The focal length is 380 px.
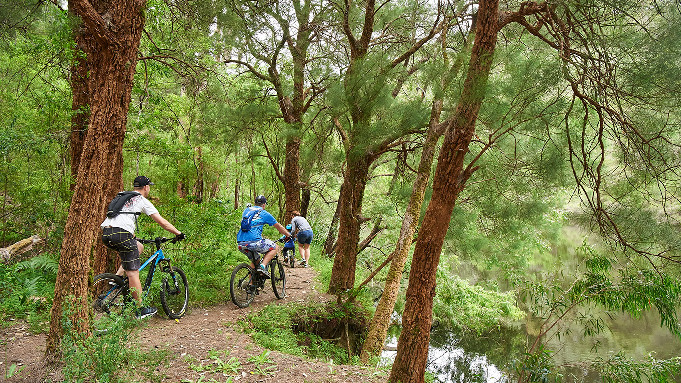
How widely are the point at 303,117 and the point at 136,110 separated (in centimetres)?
324

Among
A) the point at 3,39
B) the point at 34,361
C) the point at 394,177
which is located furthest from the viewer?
the point at 394,177

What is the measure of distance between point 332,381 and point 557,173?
3790 mm

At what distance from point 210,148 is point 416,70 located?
26.1ft

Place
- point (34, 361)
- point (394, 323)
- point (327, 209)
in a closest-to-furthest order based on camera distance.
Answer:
point (34, 361)
point (394, 323)
point (327, 209)

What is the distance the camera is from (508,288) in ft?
55.0

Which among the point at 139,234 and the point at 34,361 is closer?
the point at 34,361

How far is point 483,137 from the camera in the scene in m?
6.05

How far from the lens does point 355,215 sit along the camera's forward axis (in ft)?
22.6

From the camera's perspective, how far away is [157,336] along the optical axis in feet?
14.3

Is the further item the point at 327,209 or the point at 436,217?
the point at 327,209

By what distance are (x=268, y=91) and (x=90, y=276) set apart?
6.55m

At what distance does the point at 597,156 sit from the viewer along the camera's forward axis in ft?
14.4

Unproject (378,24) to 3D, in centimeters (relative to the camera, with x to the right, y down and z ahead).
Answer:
(73, -321, 730)

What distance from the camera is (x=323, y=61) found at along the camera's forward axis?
27.6ft

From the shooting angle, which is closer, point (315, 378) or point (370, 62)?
point (315, 378)

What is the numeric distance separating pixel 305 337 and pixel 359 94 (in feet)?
13.1

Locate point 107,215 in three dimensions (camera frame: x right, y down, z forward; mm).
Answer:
(-2533, 256, 4117)

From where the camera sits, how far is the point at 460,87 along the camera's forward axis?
393 centimetres

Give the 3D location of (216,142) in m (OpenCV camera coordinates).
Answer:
(-3.00, -1.19, 9.16)

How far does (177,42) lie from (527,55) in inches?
238

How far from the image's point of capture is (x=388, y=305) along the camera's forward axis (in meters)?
5.63

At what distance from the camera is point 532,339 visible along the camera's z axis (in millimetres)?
11375
